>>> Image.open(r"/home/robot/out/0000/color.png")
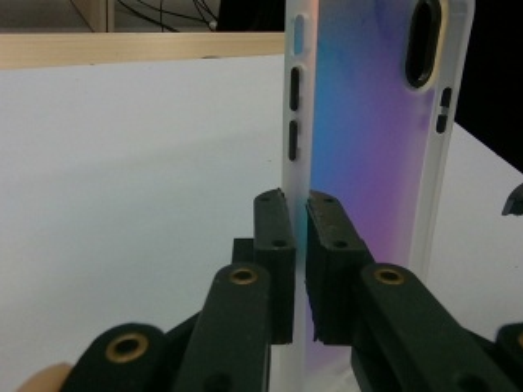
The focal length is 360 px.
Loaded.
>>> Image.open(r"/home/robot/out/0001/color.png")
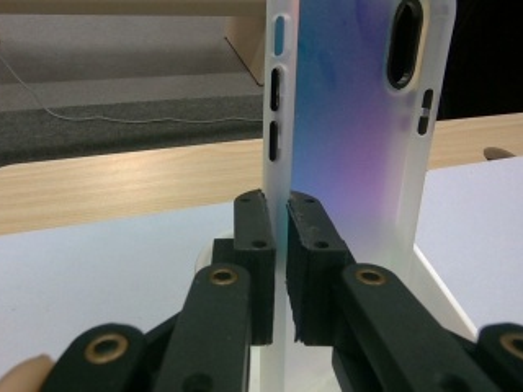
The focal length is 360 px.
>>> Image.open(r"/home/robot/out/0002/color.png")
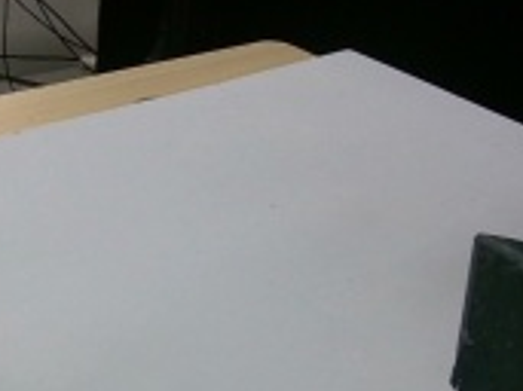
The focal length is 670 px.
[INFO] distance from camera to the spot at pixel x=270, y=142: 52 centimeters
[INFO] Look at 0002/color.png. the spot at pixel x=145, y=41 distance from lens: 161 centimeters
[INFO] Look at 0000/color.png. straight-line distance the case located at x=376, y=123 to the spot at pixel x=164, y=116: 20 centimeters
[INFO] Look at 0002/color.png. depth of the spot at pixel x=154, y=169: 45 centimeters
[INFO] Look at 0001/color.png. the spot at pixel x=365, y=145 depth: 16 centimeters
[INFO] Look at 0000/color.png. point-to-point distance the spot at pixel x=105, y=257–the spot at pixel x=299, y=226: 14 centimeters
